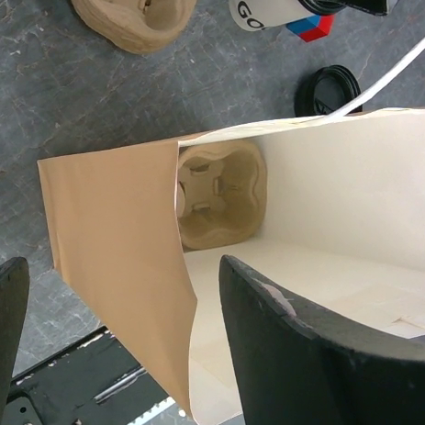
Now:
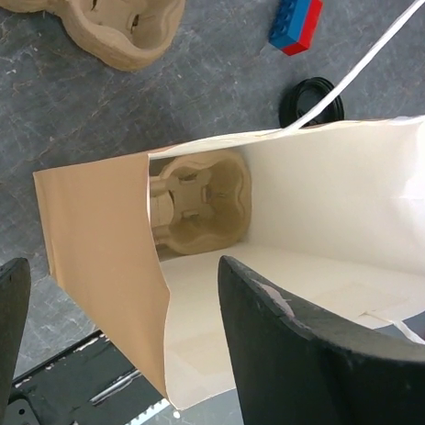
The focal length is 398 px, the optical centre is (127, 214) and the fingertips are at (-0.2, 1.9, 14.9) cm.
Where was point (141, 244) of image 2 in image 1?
[164, 238]
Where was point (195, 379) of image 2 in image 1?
[217, 392]
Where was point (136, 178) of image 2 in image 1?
[163, 167]
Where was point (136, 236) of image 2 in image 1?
[158, 229]
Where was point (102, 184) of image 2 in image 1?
[117, 174]
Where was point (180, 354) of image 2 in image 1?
[199, 362]
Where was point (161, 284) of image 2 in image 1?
[185, 283]
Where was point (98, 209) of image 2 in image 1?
[112, 202]
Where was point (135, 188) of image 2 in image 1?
[161, 178]
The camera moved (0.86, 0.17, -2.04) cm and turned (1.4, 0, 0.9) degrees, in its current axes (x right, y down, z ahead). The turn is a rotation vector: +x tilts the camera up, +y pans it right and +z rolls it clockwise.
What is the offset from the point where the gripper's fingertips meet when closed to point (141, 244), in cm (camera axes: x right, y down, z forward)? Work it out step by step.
Same point in image 1: (164, 238)
Lens distortion: small
Corrected for the turn = (164, 238) rotated by (-1.4, 0, -0.9) degrees = (165, 247)
Shift in x = 165 - 141 = 24 px
Pixels from centre = 165 - 127 = 38 px
Depth = (focal length * move right - pixels from centre * move ahead) / shift = (398 * 0.86 - 38 * (-2.04)) / 24 = (342.28 - (-77.52)) / 24 = 419.8 / 24 = 17.5 cm
Right of the camera = (x - centre x) * depth / focal length = (141 - 127) * 17.5 / 398 = 0.6 cm
Down from the camera = (y - centre y) * depth / focal length = (244 - 214) * 17.5 / 398 = 1.3 cm
Offset = (right, down, depth) - fingertips = (0.6, 1.3, 17.5) - (-0.2, 1.9, 14.9) = (0.8, -0.6, 2.6) cm
Would the fingertips close on that exact spot? no
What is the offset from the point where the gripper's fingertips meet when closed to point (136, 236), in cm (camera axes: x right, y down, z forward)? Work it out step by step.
Same point in image 1: (158, 229)
Lens distortion: small
Corrected for the turn = (158, 229) rotated by (-1.4, 0, -0.9) degrees = (158, 238)
Shift in x = 158 - 136 = 22 px
Pixels from centre = 158 - 127 = 31 px
Depth = (focal length * move right - pixels from centre * move ahead) / shift = (398 * 0.86 - 31 * (-2.04)) / 22 = (342.28 - (-63.24)) / 22 = 405.52 / 22 = 18.4 cm
Right of the camera = (x - centre x) * depth / focal length = (136 - 127) * 18.4 / 398 = 0.4 cm
Down from the camera = (y - centre y) * depth / focal length = (236 - 214) * 18.4 / 398 = 1.0 cm
Offset = (right, down, depth) - fingertips = (0.4, 1.0, 18.4) - (-0.2, 1.9, 14.9) = (0.6, -0.9, 3.5) cm
Would the fingertips close on that exact spot? no
